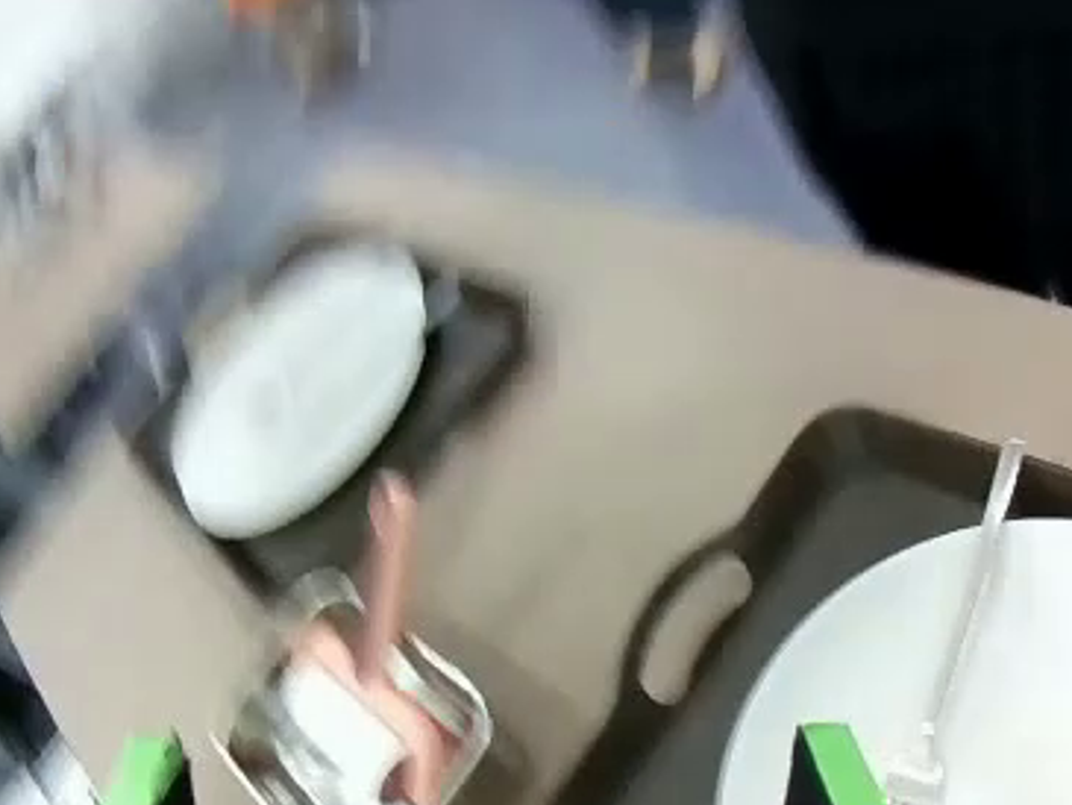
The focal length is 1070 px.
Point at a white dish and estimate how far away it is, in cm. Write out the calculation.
Pixel: (312, 380)
Opposite edges: (188, 503), (418, 272)
Size in the image = sqrt((418 - 188)^2 + (503 - 272)^2) = 326 px
Real size: about 28.1 cm
Depth = focal length * real size / size in the image = 1070 * 28.1 / 326 = 92.2 cm
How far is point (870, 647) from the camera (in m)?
0.468
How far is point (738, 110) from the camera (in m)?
2.292
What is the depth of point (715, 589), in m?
0.555
